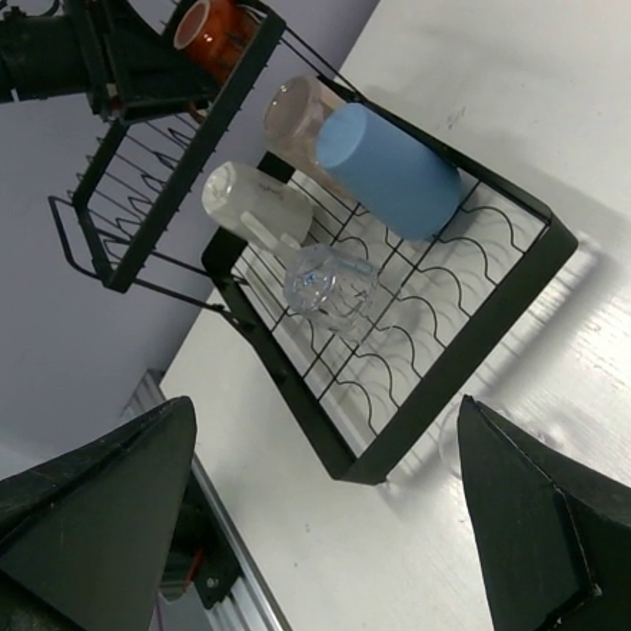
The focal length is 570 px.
Question: To push the blue tumbler away from the orange mug, should I put my hand on the left or right side of the blue tumbler, as seen from the camera?
Answer: left

Question: If the photo were flipped horizontally, which side would the orange mug be on, right or left?
Answer: right

Question: Suppose the blue tumbler was the goal and the gripper had been traveling to the left as the camera sees it. Has it overshot or stopped short?
Answer: overshot

Question: With y measured upward from the image's bottom edge, is the y of the blue tumbler less than the y of the orange mug?
Answer: yes

